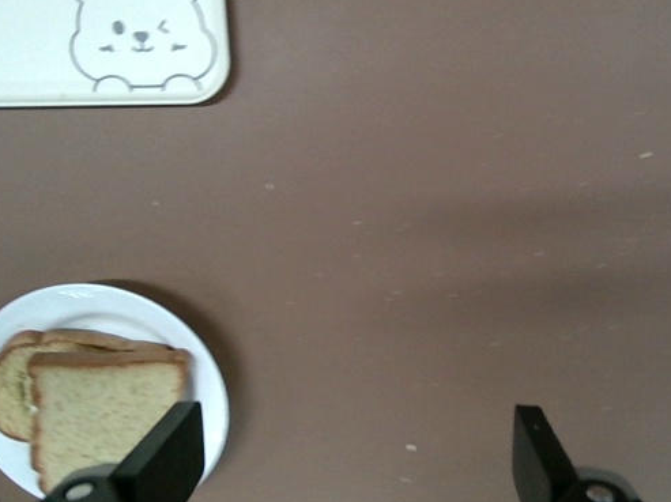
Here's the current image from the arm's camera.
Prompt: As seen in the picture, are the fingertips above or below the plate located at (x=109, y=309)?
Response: The fingertips appear below the plate located at (x=109, y=309) in the picture.

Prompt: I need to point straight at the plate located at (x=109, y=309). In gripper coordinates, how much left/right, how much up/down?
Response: Aligning the claw with the plate located at (x=109, y=309) in gripper coordinates takes 23.4 cm left and 4.4 cm down.

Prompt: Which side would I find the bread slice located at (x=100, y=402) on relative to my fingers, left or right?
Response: Pretty sure it's left.

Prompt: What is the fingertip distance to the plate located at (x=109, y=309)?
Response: Close to 37.0 cm.

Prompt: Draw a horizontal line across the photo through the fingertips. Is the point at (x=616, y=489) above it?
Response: No.

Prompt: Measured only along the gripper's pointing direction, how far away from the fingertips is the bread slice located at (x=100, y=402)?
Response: Approximately 25.9 cm.

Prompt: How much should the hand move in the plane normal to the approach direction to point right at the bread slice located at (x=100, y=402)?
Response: The gripper should go 23.4 cm left and 11.6 cm down.

